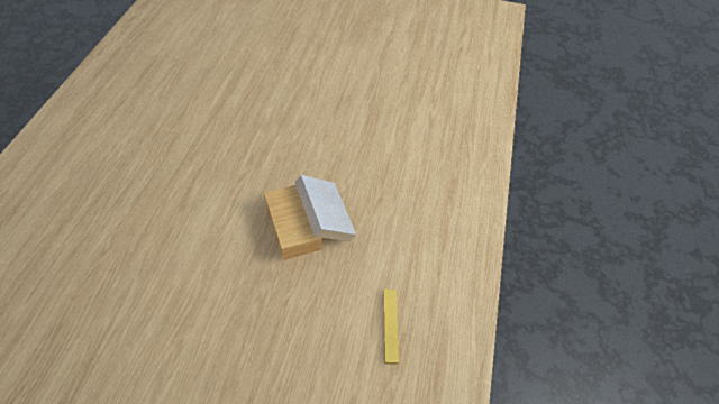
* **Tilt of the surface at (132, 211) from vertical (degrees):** 90
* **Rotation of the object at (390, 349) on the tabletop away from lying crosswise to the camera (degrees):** 89
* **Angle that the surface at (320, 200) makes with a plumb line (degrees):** 53
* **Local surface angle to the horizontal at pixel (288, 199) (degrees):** 0
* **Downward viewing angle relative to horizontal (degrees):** 53
